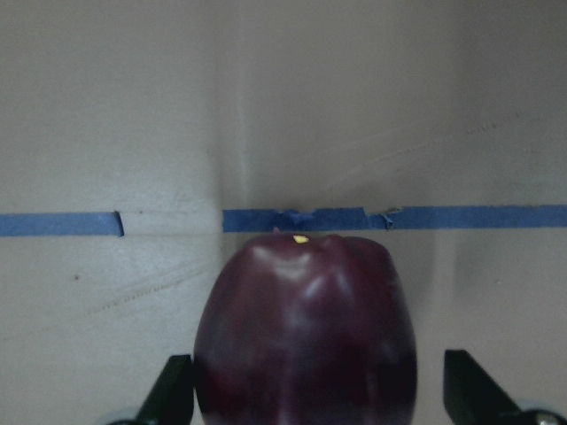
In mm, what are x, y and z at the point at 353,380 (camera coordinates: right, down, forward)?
(23, 58, 141)

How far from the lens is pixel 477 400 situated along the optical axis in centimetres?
11.8

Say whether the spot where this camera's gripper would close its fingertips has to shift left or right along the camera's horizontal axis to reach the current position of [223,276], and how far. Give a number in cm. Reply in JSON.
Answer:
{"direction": "left", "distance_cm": 3.6}

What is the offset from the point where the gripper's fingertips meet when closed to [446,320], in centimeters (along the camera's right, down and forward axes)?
(6.1, -0.9, 2.6)

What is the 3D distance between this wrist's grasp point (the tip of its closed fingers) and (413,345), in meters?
0.04

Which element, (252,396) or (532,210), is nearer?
(252,396)

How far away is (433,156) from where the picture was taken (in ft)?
0.55

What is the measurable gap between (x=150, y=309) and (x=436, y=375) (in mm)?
136

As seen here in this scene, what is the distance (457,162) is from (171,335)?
0.14 metres

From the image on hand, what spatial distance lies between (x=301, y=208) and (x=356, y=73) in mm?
57

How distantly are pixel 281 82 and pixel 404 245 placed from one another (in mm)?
85

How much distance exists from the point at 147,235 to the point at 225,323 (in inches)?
2.12

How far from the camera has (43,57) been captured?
0.16 meters

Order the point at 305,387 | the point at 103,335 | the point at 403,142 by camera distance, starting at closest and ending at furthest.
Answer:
the point at 305,387, the point at 403,142, the point at 103,335

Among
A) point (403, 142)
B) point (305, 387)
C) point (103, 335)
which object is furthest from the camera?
point (103, 335)

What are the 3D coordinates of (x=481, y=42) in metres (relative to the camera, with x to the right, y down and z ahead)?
(0.075, -0.065, 0.157)

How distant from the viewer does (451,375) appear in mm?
138

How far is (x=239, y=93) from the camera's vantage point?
16.1 cm

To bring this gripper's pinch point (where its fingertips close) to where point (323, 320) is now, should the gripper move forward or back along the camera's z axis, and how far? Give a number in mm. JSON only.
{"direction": "back", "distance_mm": 19}

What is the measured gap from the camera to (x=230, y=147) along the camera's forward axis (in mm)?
166

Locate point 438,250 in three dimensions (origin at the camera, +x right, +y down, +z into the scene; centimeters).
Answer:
(6.6, 1.6, 17.8)

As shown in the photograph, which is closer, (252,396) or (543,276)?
(252,396)

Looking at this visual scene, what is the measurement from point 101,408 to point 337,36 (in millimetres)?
198

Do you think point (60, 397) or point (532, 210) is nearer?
point (532, 210)

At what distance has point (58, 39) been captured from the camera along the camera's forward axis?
155mm

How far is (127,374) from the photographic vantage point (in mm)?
192

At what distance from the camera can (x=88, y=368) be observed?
0.627 ft
